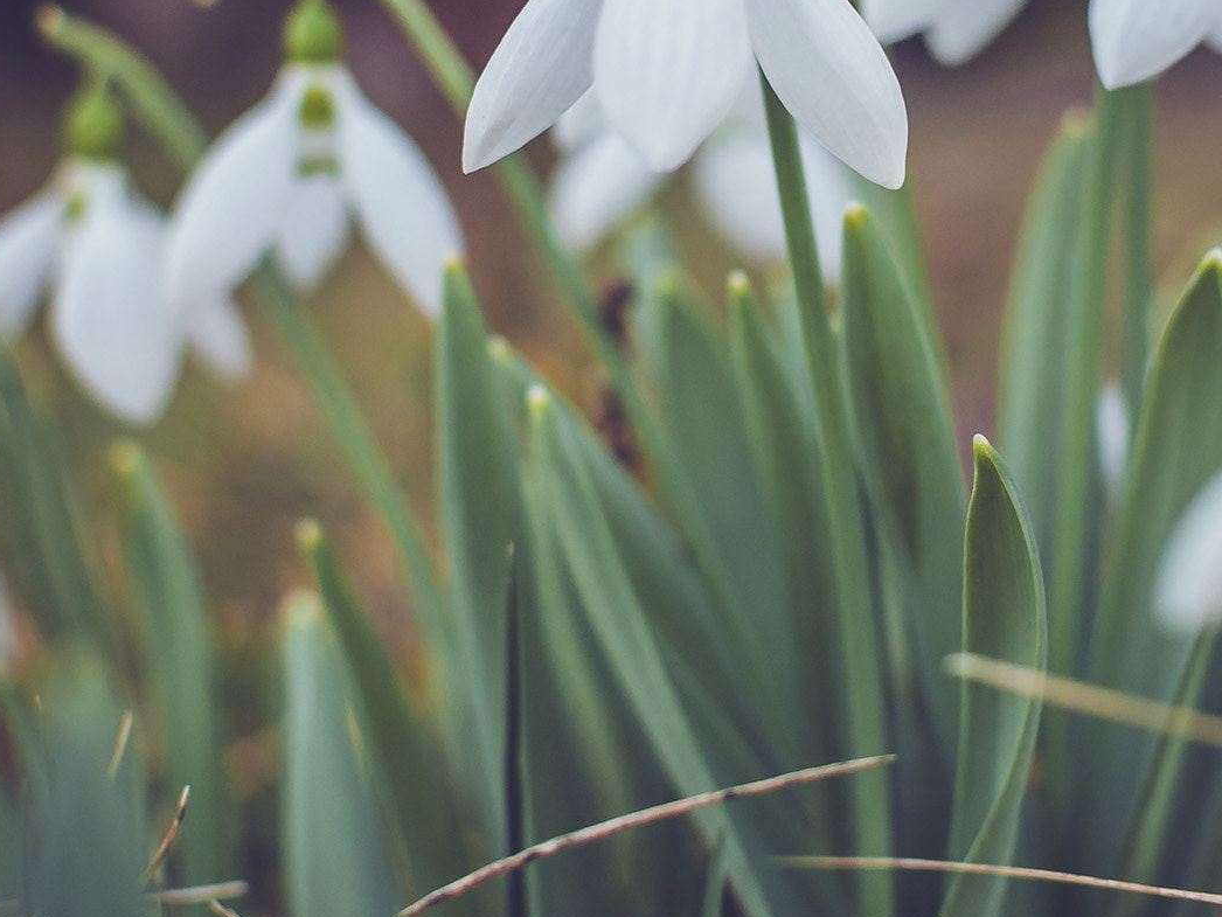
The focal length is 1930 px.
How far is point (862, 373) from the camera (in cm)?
18.8
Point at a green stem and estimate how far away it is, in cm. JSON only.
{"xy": [811, 327], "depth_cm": 17.6}
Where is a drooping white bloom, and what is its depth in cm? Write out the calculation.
Location: (688, 23)
Edges: (521, 9), (880, 47)
Span in pixels = √((880 − 521)² + (47 − 9)²) = 361 px
Physical span ≈ 2.9 cm
Distance = focal length × physical span / span in pixels = 1930 × 2.9 / 361 = 15.5 cm
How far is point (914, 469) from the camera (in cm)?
19.2
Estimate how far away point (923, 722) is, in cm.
21.0
